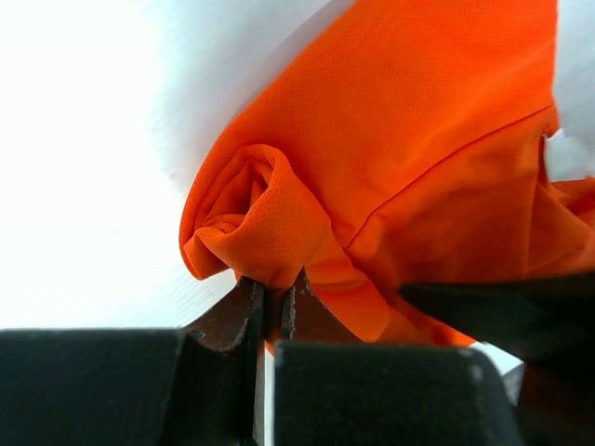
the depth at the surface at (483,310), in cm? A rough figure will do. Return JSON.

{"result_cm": 19}

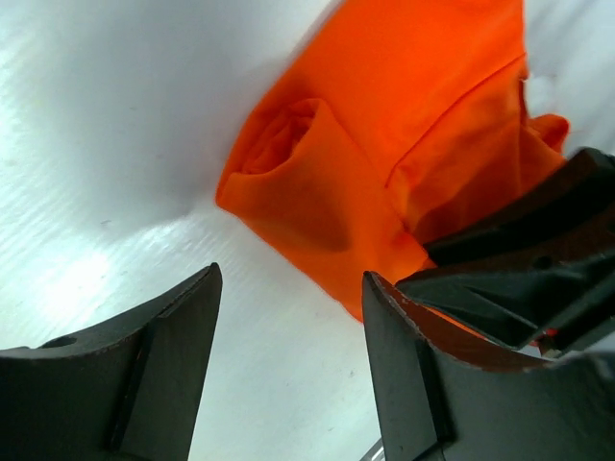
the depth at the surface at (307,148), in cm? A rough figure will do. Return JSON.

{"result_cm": 15}

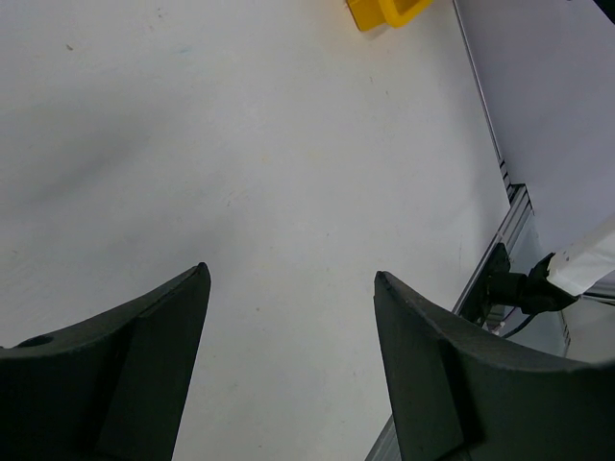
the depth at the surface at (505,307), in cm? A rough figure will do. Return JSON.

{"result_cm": 74}

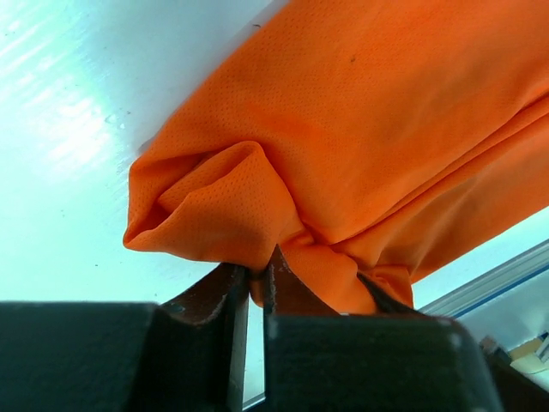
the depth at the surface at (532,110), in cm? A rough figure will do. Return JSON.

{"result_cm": 16}

